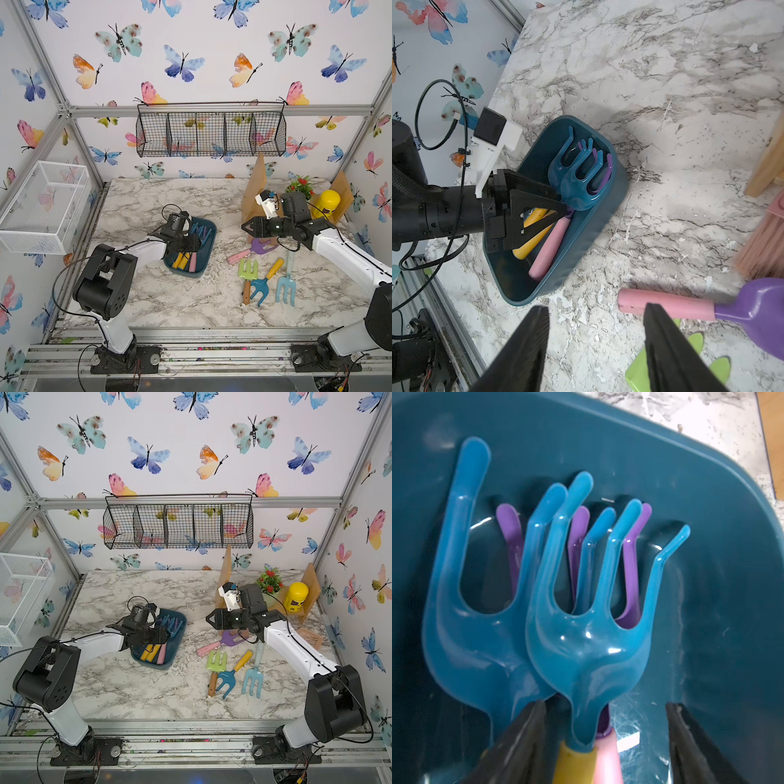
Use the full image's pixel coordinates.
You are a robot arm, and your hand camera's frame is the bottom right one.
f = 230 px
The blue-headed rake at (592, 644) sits 2.7 cm from the gripper's fingertips.
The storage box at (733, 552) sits 9.7 cm from the gripper's fingertips.
